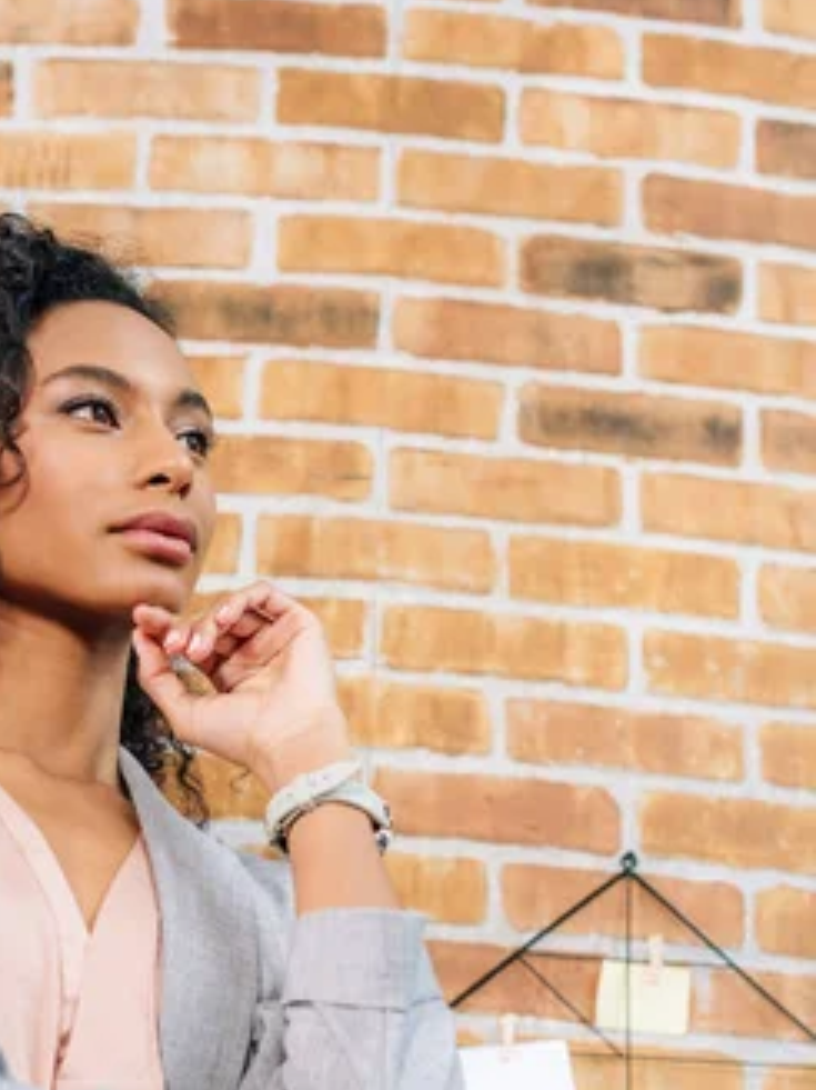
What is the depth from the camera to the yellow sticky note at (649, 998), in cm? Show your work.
Opposite edges: (595, 998), (691, 998)
Physical size parallel to the image plane ≈ 9.2 cm
Apparent size = 691 - 595 = 96 px
Focal length ≈ 2190 px
Distance from the camera = focal length · physical size / apparent size = 2190 · 9.2 / 96 = 209.9 cm
